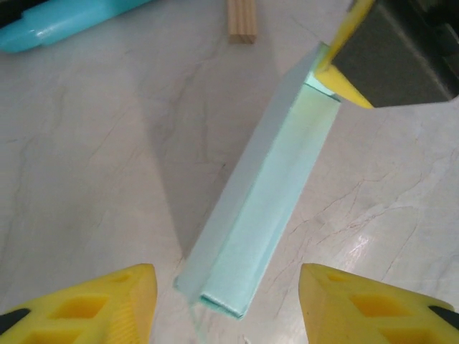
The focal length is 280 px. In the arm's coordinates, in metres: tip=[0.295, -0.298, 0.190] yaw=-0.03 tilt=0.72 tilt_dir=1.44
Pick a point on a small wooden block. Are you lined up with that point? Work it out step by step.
Small wooden block: pixel (241, 20)
Going straight down, the gripper lands at: (217, 268)
Gap right in the image ≈ 0.030 m
Gap up in the image ≈ 0.242 m
Image right, in the arm's axes = (cos(yaw), sin(yaw)) = (cos(-0.03), sin(-0.03)) = (1.000, -0.030)
Image up, in the arm's axes = (-sin(yaw), cos(yaw)) = (0.030, 1.000)
Move = gap right · image right + gap up · image up = 0.030 · (1.000, -0.030) + 0.242 · (0.030, 1.000) = (0.037, 0.241) m
Goal = tip + move = (0.295, -0.298) + (0.037, 0.241) = (0.332, -0.057) m
Length of the move = √(0.037² + 0.241²) = 0.244 m
Lined up (within 0.02 m)? 0.244 ≥ 0.02, so no
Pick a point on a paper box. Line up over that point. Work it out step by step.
Paper box: pixel (265, 186)
Going straight down, the gripper lands at: (217, 268)
Gap right in the image ≈ 0.029 m
Gap up in the image ≈ 0.046 m
Image right, in the arm's axes = (cos(yaw), sin(yaw)) = (cos(-0.03), sin(-0.03)) = (1.000, -0.030)
Image up, in the arm's axes = (-sin(yaw), cos(yaw)) = (0.030, 1.000)
Move = gap right · image right + gap up · image up = 0.029 · (1.000, -0.030) + 0.046 · (0.030, 1.000) = (0.030, 0.045) m
Goal = tip + move = (0.295, -0.298) + (0.030, 0.045) = (0.325, -0.253) m
Length of the move = √(0.030² + 0.045²) = 0.054 m
Already lined up (within 0.02 m)? 0.054 ≥ 0.02, so no
